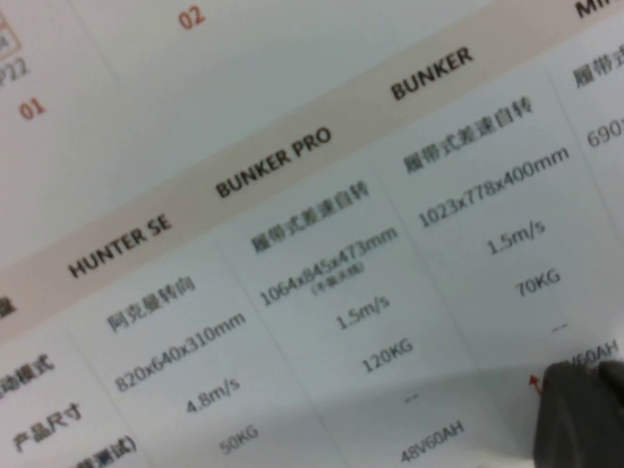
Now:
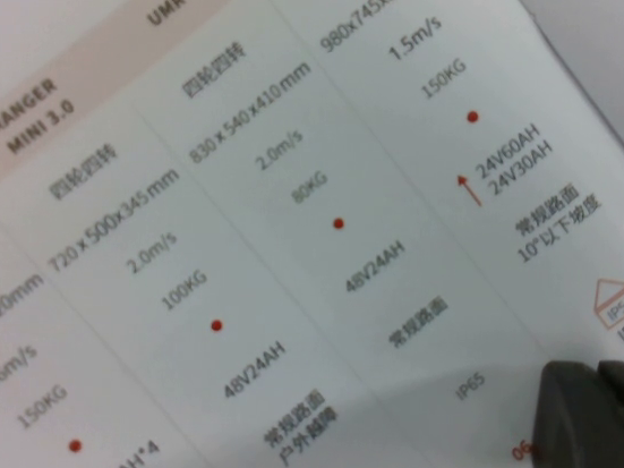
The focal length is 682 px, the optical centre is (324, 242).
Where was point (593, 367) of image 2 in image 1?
on the gripper
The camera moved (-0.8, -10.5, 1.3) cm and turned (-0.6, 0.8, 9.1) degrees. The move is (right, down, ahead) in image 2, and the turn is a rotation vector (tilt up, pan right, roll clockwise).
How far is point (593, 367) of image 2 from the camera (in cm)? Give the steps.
In image 1: it moves with the camera, so can't triangulate
Estimated depth ≈ 11.9 cm
